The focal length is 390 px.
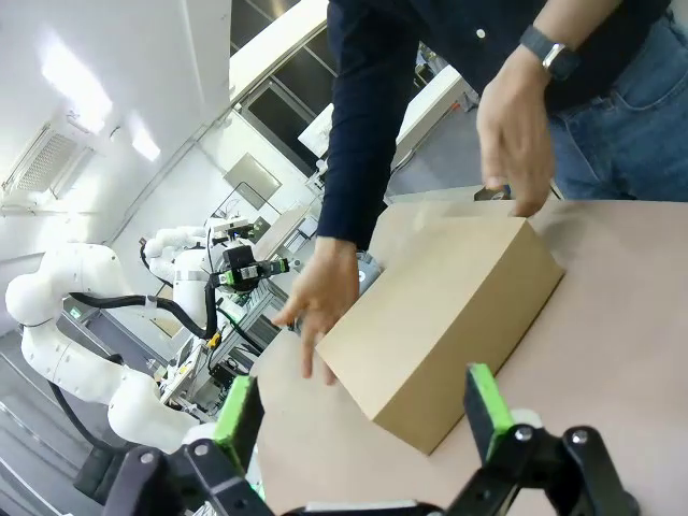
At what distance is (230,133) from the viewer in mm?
5710

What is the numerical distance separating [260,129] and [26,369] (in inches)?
188.63

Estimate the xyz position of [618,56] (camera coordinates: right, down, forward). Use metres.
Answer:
(0.327, -0.251, 0.329)

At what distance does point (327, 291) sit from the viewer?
21.90 inches

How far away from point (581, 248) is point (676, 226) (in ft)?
0.39

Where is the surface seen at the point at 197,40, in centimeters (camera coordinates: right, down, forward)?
(-135.8, -209.2, 298.2)

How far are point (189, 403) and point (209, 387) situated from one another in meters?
0.18

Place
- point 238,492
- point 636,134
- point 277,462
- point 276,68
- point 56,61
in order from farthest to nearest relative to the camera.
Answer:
point 276,68 > point 56,61 > point 277,462 > point 636,134 > point 238,492

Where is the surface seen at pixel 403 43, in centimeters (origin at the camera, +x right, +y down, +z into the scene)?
(9.0, -33.8, 51.7)

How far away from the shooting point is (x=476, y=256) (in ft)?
1.25

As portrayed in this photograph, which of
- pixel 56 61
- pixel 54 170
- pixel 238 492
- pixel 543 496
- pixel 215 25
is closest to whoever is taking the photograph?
pixel 238 492

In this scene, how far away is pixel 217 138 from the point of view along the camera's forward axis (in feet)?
18.59

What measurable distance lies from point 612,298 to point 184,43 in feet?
11.88

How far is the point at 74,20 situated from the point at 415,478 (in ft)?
8.23

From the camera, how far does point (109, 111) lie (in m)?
2.65

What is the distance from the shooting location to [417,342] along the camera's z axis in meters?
0.36

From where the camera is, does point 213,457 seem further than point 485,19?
No

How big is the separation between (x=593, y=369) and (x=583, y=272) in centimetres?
12.1

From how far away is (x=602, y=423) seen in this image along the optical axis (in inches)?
9.17

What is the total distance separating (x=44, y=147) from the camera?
2.09 metres

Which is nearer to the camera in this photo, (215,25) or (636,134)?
(636,134)

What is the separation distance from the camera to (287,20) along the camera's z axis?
5508 millimetres
